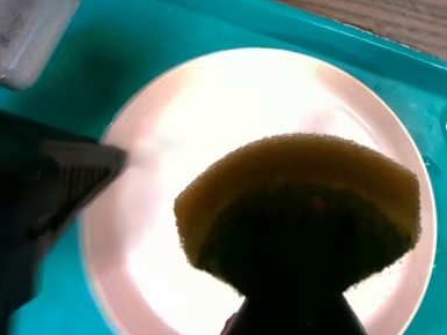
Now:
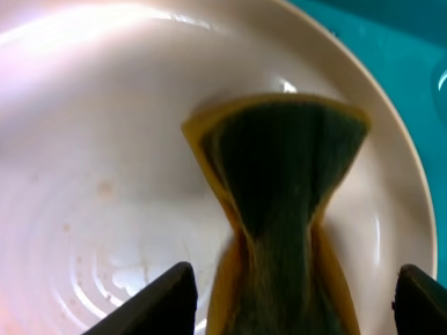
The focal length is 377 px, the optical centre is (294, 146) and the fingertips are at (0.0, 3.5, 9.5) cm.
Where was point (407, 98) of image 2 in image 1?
[425, 132]
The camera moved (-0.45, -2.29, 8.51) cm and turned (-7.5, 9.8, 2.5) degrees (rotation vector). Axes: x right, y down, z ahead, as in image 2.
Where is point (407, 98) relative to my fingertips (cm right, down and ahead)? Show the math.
Match in image 1: (425, 132)
Lens distortion: small
Without the rotation = (425, 132) rotated by (7.5, -9.8, -2.5) degrees = (356, 79)
Shift in x = 356 - 407 = -51 px
Pixels from centre = 356 - 294 = 62 px
Depth = (focal length * move right - pixels from centre * move ahead) / shift = (377 * (-0.45) - 62 * 8.51) / (-51) = (-169.65 - 527.62) / (-51) = -697.27 / (-51) = 13.7 cm
Right of the camera = (x - centre x) * depth / focal length = (407 - 294) * 13.7 / 377 = 4.1 cm
Down from the camera = (y - centre y) * depth / focal length = (98 - 146) * 13.7 / 377 = -1.7 cm
Offset = (right, down, depth) - fingertips = (4.1, -1.7, 13.7) - (0.0, 3.5, 9.5) = (4.1, -5.2, 4.2) cm
Between the fingers? no
